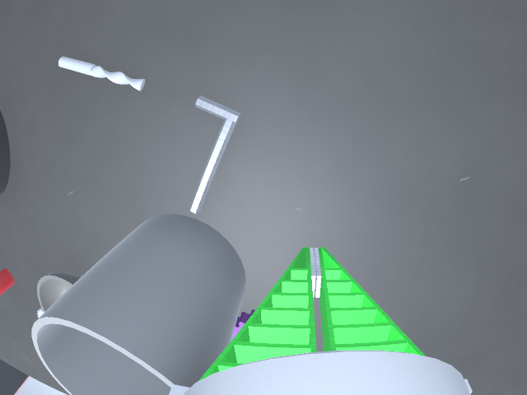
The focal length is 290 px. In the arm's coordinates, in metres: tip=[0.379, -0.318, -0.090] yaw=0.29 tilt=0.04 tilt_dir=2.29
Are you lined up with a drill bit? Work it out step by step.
Drill bit: pixel (100, 72)
Going straight down, the gripper lands at: (312, 251)
Gap right in the image ≈ -0.118 m
Gap up in the image ≈ 0.105 m
Image right, in the arm's axes = (cos(yaw), sin(yaw)) = (cos(0.29), sin(0.29)) = (0.958, 0.286)
Image up, in the arm's axes = (-sin(yaw), cos(yaw)) = (-0.286, 0.958)
Move = gap right × image right + gap up × image up = -0.118 × (0.958, 0.286) + 0.105 × (-0.286, 0.958) = (-0.143, 0.067) m
New position = tip + move = (0.379, -0.318) + (-0.143, 0.067) = (0.236, -0.251) m
Distance to move = √((-0.143)² + 0.067²) = 0.158 m
Lined up (within 0.02 m)? 0.158 ≥ 0.02, so no
